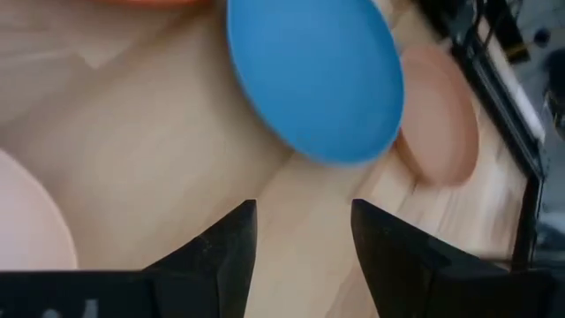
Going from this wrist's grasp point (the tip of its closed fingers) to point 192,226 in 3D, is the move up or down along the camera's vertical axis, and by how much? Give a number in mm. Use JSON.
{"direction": "down", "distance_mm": 26}

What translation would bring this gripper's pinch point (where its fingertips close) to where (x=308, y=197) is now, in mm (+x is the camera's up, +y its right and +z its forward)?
(-14, 11, 142)

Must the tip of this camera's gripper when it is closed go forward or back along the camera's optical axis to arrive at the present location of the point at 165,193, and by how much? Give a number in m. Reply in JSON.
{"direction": "forward", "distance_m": 0.079}

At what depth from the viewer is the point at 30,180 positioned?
0.152m

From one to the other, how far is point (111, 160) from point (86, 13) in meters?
0.095

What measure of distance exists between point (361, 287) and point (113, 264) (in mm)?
207

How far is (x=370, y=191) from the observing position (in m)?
0.294

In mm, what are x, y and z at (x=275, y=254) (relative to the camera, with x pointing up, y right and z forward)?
(-74, -6, 224)

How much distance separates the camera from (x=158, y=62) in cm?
20.0

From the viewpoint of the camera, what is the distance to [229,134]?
22.0 centimetres

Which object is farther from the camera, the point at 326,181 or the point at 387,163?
the point at 387,163

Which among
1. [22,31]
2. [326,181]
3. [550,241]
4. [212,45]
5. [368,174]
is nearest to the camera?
[22,31]

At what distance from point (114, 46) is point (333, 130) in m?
0.180

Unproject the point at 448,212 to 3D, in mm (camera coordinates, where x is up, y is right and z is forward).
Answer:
(-67, 212, 367)

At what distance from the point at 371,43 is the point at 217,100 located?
0.184 metres

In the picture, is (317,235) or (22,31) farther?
(317,235)

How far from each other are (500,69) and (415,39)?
0.709ft

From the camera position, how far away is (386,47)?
30.4 centimetres

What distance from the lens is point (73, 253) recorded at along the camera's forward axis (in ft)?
0.514

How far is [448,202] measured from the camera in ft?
1.212

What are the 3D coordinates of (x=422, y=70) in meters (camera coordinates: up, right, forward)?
(0.123, 0.190, 0.391)

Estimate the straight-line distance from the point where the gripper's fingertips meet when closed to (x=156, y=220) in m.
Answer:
0.119

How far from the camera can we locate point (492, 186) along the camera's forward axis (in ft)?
1.454

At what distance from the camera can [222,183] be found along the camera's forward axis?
211mm

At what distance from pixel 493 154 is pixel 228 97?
46.1cm

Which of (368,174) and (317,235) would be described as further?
(368,174)

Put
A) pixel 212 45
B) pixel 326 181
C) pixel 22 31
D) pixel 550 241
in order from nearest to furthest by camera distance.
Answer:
pixel 22 31
pixel 212 45
pixel 326 181
pixel 550 241
